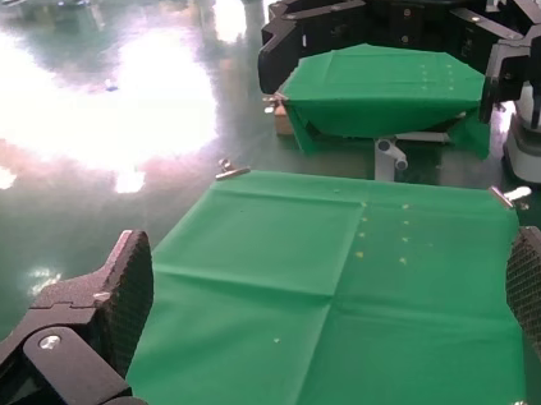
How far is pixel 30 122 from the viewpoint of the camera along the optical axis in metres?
3.04

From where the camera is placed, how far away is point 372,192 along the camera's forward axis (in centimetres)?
104.6

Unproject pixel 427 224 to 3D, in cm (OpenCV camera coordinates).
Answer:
(27.2, 3.8, 95.1)

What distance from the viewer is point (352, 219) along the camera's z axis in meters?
0.98

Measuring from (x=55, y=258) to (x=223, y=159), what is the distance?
2.961 ft

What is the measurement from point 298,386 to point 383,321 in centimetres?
16.1

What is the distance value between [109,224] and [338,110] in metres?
1.13

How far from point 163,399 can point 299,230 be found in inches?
15.29

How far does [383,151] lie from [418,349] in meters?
0.91

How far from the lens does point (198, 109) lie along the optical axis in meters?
3.11

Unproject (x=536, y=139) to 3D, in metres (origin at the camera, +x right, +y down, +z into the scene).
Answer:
(0.964, -0.227, 1.978)

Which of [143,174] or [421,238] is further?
[143,174]

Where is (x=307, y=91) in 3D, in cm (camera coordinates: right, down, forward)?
(10.0, -29.3, 147.7)

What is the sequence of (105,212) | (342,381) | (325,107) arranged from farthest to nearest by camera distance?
(105,212) → (325,107) → (342,381)

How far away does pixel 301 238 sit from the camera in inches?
36.81

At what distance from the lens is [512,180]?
2143 mm

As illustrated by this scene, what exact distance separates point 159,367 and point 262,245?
0.930 feet

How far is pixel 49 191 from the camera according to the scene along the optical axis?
7.954 feet

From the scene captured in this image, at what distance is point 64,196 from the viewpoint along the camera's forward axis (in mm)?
2393

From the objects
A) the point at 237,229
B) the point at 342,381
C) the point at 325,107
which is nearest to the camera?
the point at 342,381

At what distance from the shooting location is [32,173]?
2.56 meters

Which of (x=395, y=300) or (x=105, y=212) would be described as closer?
(x=395, y=300)

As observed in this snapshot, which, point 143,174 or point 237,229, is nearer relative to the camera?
point 237,229
